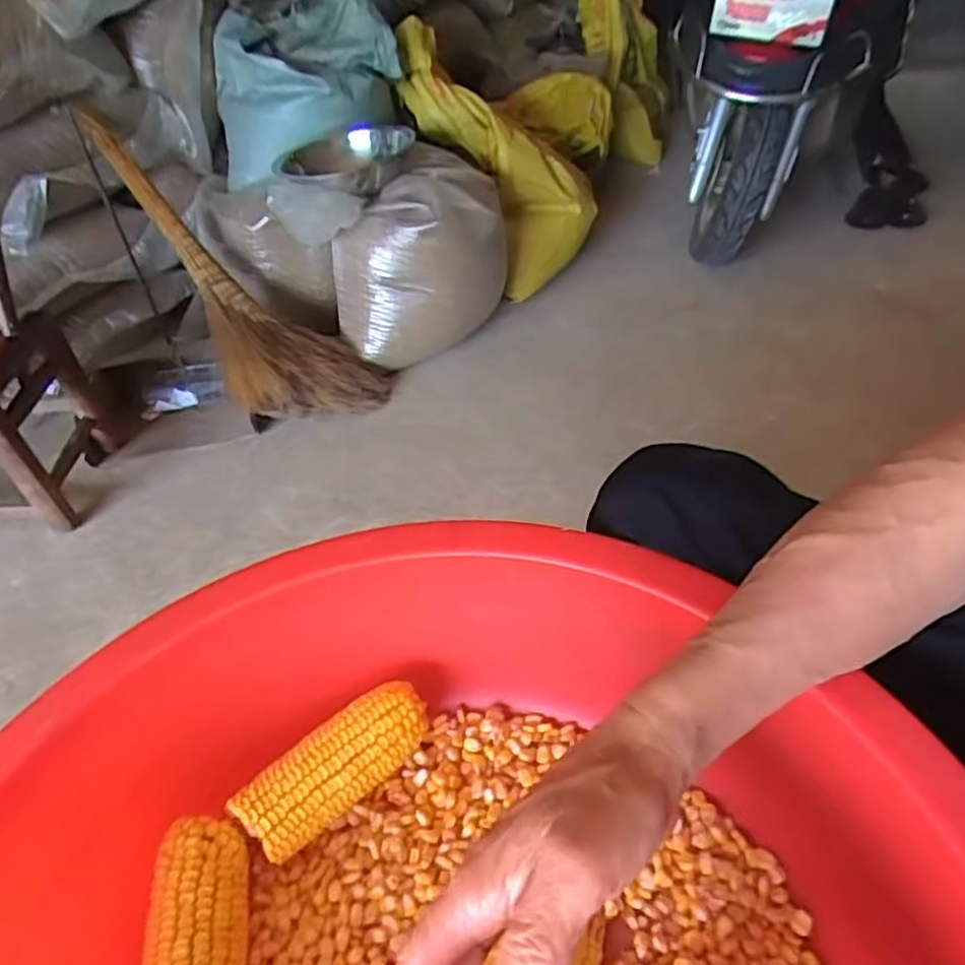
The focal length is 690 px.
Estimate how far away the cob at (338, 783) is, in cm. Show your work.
Opposite edges: (248, 835), (419, 694)
Physical span: about 14.2 cm
Span in the image = sqrt((419 - 248)^2 + (835 - 694)^2) = 222 px
Distance = focal length * physical span / span in the image = 690 * 14.2 / 222 = 44.1 cm
